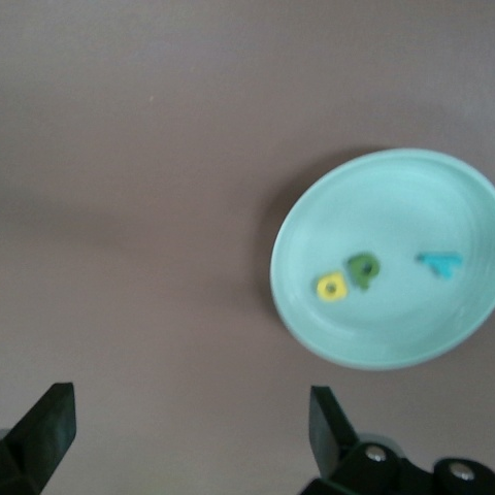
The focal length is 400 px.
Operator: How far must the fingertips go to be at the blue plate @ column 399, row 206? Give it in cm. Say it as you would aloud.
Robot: Twenty-five centimetres
